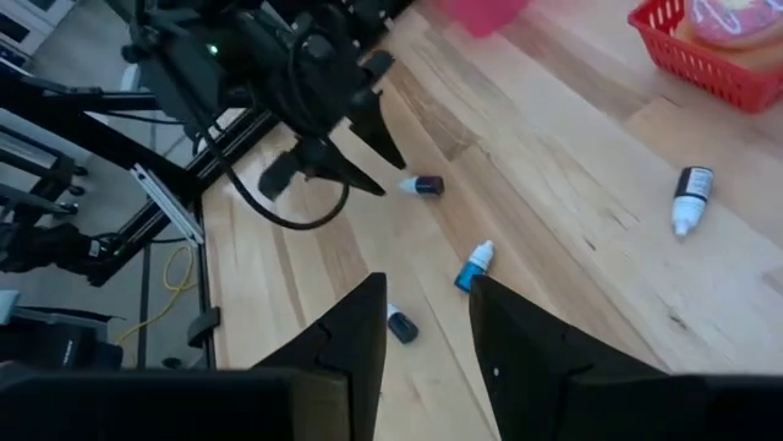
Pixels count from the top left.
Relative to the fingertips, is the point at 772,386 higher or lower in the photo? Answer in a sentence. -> In the photo, the point at 772,386 appears lower than the fingertips.
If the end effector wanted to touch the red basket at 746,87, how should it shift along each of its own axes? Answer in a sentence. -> My fingers reach the red basket at 746,87 once I move 225 mm to the right, 48 mm up and 181 mm forward.
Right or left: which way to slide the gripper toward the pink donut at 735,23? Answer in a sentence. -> Relative to the end effector, the pink donut at 735,23 falls on the right.
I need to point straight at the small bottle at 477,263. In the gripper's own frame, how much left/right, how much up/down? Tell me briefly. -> Move 61 mm to the right and 94 mm down.
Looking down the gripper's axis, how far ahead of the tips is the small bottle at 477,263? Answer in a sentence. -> Measured along the approach axis, the fingertips are short of the small bottle at 477,263 by 206 mm.
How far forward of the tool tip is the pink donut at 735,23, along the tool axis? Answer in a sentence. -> Measured along the approach axis, the fingertips are short of the pink donut at 735,23 by 189 mm.
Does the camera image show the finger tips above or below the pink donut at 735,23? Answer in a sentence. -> In the camera image, the finger tips are below the pink donut at 735,23.
